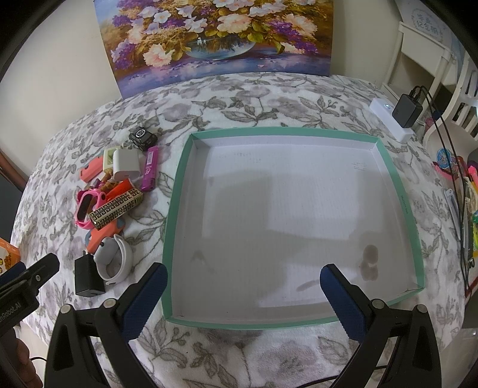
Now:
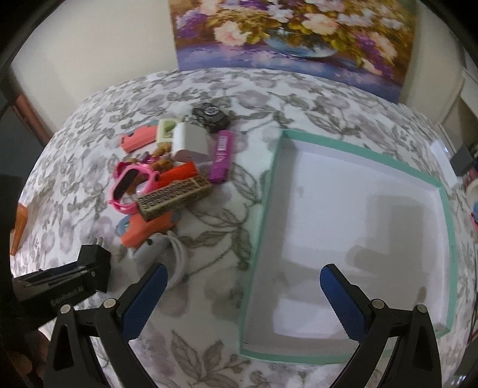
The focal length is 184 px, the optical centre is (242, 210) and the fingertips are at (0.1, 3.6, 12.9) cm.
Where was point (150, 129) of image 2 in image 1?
[99, 159]
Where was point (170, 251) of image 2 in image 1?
[119, 250]
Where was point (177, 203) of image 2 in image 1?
[117, 212]
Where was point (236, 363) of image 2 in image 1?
[179, 336]
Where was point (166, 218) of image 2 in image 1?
[113, 225]
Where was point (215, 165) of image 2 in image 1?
[145, 177]
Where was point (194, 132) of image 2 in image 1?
[127, 155]
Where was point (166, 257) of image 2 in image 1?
[119, 256]
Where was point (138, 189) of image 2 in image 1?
[93, 208]
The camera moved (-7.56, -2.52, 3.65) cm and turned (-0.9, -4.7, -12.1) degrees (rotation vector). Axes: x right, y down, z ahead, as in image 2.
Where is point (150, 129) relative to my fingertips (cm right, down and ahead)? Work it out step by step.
Same point in image 1: (99, 159)
Lens distortion: too large to triangulate
Depth by eye ≈ 23.4 cm
Right of the camera ≈ -14.0 cm
Down from the camera ≈ -12.3 cm
From the fingertips = (right, down, depth) - fingertips = (-14.0, -12.3, 23.4) - (0.1, 3.6, 12.9) = (-14.1, -15.9, 10.5) cm
Between the fingers? no
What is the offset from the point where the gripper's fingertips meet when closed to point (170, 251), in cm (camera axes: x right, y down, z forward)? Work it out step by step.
Same point in image 1: (119, 250)
Lens distortion: too large to triangulate
Depth by eye ≈ 17.5 cm
Right of the camera ≈ -7.3 cm
Down from the camera ≈ 4.3 cm
From the fingertips = (right, down, depth) - fingertips = (-7.3, 4.3, 17.5) - (0.1, 3.6, 12.9) = (-7.4, 0.7, 4.6) cm
Between the fingers? no
